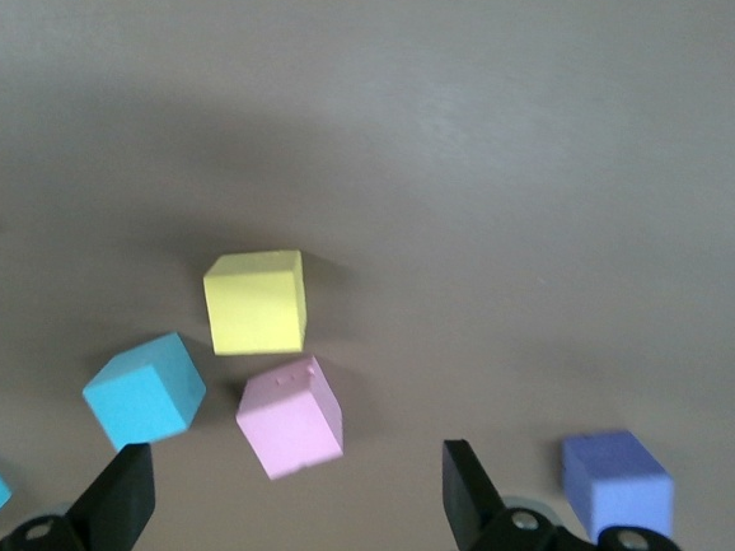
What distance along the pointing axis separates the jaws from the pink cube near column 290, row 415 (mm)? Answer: 189 mm or so.
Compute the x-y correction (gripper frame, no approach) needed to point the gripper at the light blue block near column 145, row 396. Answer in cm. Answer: Shift 12.3 cm left and 5.7 cm down.
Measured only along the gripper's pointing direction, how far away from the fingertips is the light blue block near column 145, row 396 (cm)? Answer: 19.1 cm along the approach axis.
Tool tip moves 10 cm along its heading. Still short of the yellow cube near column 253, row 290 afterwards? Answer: Yes.
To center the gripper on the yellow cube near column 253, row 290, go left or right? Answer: Looks like left.
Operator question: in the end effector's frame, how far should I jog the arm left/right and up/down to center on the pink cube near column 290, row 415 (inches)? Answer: It's 0.7 in left and 2.8 in down in the gripper's frame.
